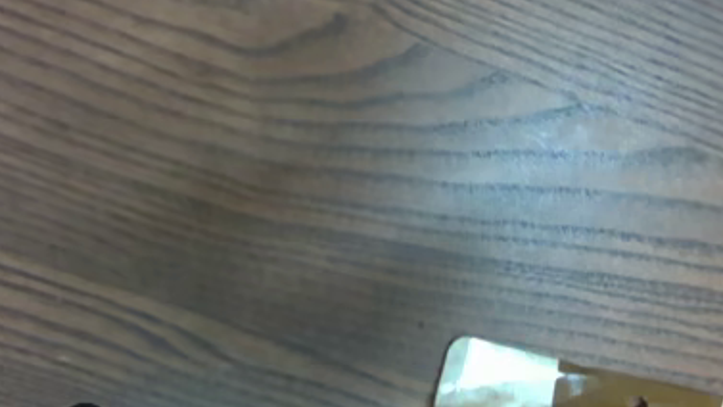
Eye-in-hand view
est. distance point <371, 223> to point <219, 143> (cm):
6.4
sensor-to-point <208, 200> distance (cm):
24.1
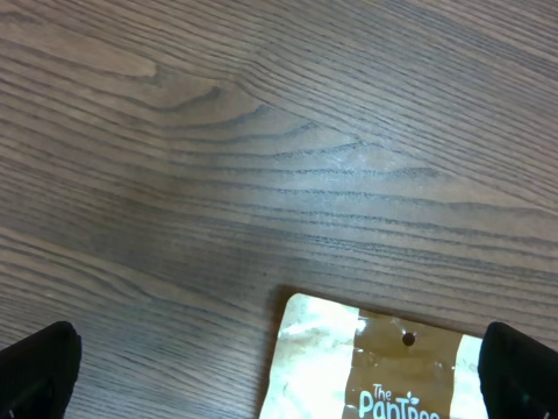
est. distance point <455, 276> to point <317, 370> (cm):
11.2
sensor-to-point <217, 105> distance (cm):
23.4
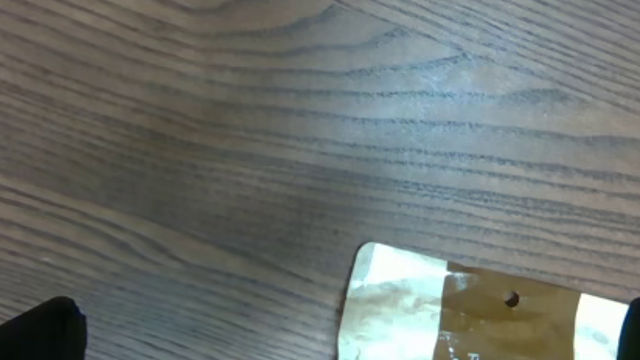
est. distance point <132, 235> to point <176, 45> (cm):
9.0
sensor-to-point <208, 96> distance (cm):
23.4
